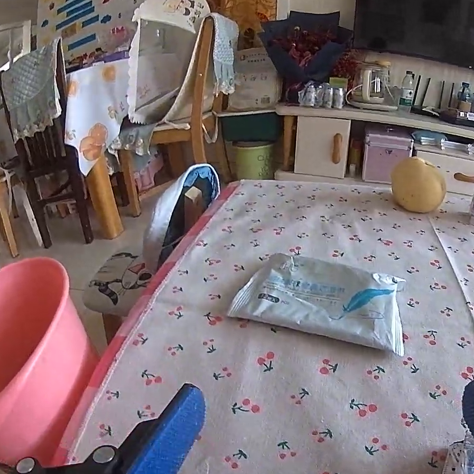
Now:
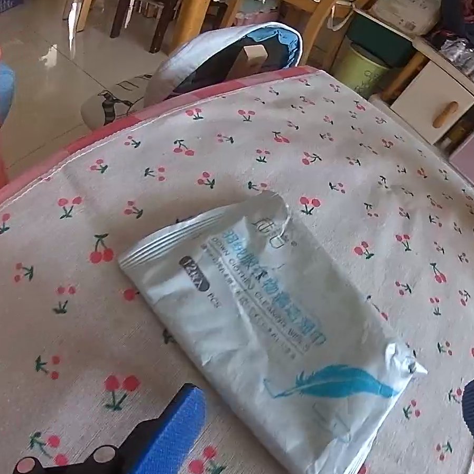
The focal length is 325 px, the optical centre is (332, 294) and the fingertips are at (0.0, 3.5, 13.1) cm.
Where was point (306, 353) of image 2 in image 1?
[339, 298]
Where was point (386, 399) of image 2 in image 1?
[389, 294]
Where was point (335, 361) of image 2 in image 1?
[354, 293]
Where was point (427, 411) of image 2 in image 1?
[423, 299]
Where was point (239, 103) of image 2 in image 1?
[218, 226]
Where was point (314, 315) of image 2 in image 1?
[332, 284]
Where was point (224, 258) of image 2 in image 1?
[277, 286]
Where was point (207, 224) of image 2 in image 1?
[257, 280]
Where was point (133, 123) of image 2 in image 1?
[173, 264]
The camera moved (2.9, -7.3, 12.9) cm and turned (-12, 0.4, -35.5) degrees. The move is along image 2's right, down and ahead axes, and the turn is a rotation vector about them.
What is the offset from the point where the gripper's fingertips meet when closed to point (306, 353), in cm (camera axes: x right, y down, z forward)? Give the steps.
Same point in image 1: (339, 298)
Lens distortion: small
With the camera's turn undone = (339, 298) rotated by (12, -0.4, 35.5) degrees = (354, 236)
Parallax in y = 236 - 353 = -117 px
Pixels from centre = 236 - 294 = -58 px
Depth = (focal length × move down - pixels from centre × move ahead) / parallax = (325 × (-7.3) - (-58) × 12.9) / (-117) = (-2372.5 - (-748.2)) / (-117) = -1624.3 / (-117) = 13.9 cm
Right of the camera = (x - centre x) × depth / focal length = (306 - 332) × 13.9 / 325 = -1.1 cm
Down from the camera = (y - centre y) × depth / focal length = (353 - 294) × 13.9 / 325 = 2.5 cm
From the fingertips = (right, down, depth) - fingertips = (-1.1, 2.5, 13.9) - (0.0, 3.5, 13.1) = (-1.1, -1.0, 0.8) cm
Is that point where the fingertips would close? maybe
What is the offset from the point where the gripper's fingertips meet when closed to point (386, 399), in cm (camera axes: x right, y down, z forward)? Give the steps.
Same point in image 1: (389, 294)
Lens distortion: small
With the camera's turn undone = (389, 294) rotated by (12, -0.4, 35.5) degrees = (397, 263)
Parallax in y = 263 - 399 = -136 px
Pixels from centre = 263 - 294 = -31 px
Depth = (focal length × move down - pixels from centre × move ahead) / parallax = (325 × (-7.3) - (-31) × 12.9) / (-136) = (-2372.5 - (-399.9)) / (-136) = -1972.6 / (-136) = 14.5 cm
Right of the camera ≈ 2.5 cm
Down from the camera ≈ 4.9 cm
From the fingertips = (right, down, depth) - fingertips = (2.5, 4.9, 14.5) - (0.0, 3.5, 13.1) = (2.5, 1.4, 1.4) cm
Is that point where the fingertips would close? maybe
